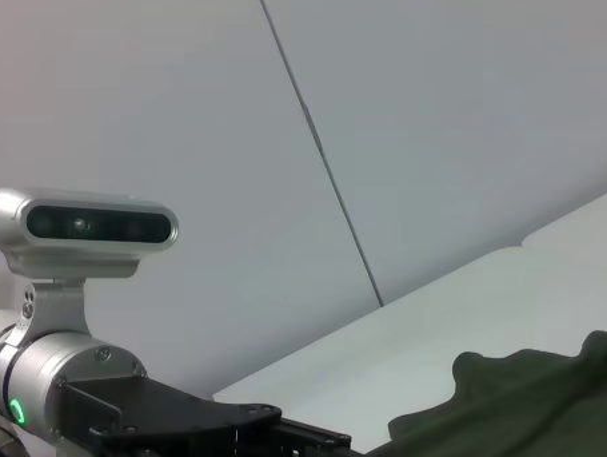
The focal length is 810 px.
Where along the depth axis is the point at (227, 78), counting from the camera?
79.6 centimeters.
Give me the range from the camera to the point at (338, 95).
83.1 centimeters.
what is distance of the point at (259, 144) to the camera
81.8 centimeters.
closer one? the point at (339, 211) / the point at (50, 301)
The point at (50, 301).
From where this photo was taken, how far away is the point at (492, 235)?
91.2 centimeters.
Please report the distance between the lens and the point at (530, 38).
87.6 centimeters.
